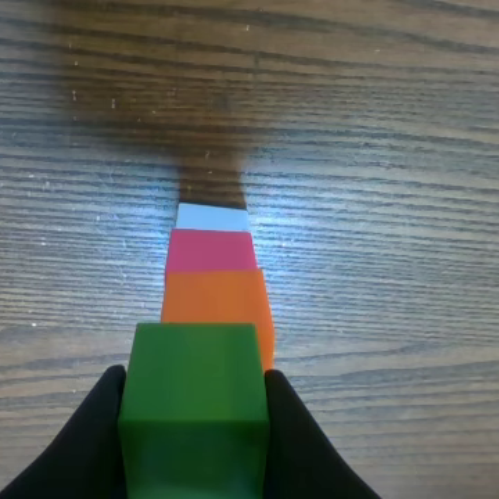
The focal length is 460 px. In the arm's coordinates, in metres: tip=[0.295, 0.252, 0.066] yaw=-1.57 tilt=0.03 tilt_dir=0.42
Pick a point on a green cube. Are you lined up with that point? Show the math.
Green cube: at (194, 422)
Spot straight below the gripper: (201, 393)
Error right in the image ≈ -0.001 m
Error up in the image ≈ 0.012 m, ignoring height (the point only appears below the landing spot because of the viewpoint)
Image right, in the arm's axes = (cos(yaw), sin(yaw)) = (cos(-1.57), sin(-1.57)) = (0.001, -1.000)
Image up, in the arm's axes = (-sin(yaw), cos(yaw)) = (1.000, 0.001)
Move = error right × image right + error up × image up = -0.001 × (0.001, -1.000) + 0.012 × (1.000, 0.001) = (0.012, 0.001) m
Goal = tip + move = (0.295, 0.252) + (0.012, 0.001) = (0.307, 0.253) m
Distance to move = √(0.012² + 0.001²) = 0.012 m
Lined up (within 0.02 m)? 0.012 < 0.02, so yes
